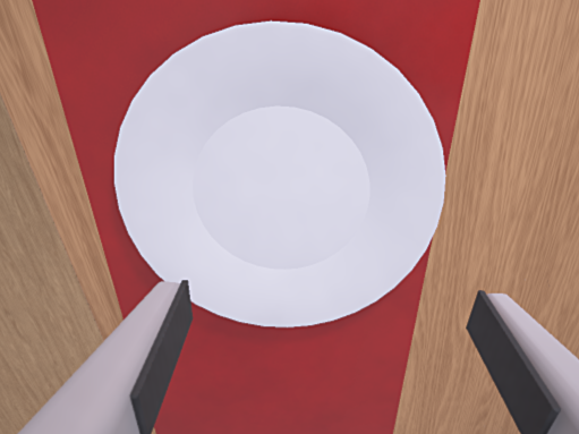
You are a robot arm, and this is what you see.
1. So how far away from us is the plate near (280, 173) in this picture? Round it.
The camera sees the plate near (280, 173) at a depth of 24 centimetres.
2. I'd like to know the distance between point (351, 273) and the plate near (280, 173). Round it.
The actual distance between point (351, 273) and the plate near (280, 173) is close to 9 centimetres.
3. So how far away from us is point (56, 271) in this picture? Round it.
The distance between the lens and point (56, 271) is 143 centimetres.
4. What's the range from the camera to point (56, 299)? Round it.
The picture puts point (56, 299) at a depth of 149 centimetres.
